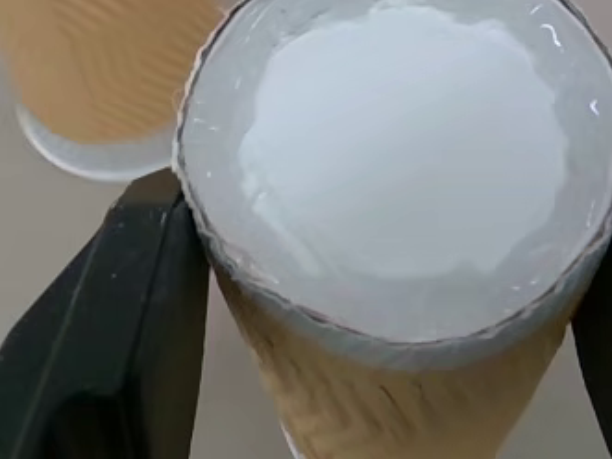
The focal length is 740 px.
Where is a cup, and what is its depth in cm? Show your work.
Location: (402, 137)
Edge pixels: (178, 124), (571, 314)
Size in pixels = sqrt((571 - 178)**2 + (314 - 124)**2) = 437 px
True size ~ 4.9 cm
Depth = focal length * true size / size in pixels = 740 * 4.9 / 437 = 8.3 cm
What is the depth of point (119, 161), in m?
0.213
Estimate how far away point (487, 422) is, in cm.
9.0
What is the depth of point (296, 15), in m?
0.093
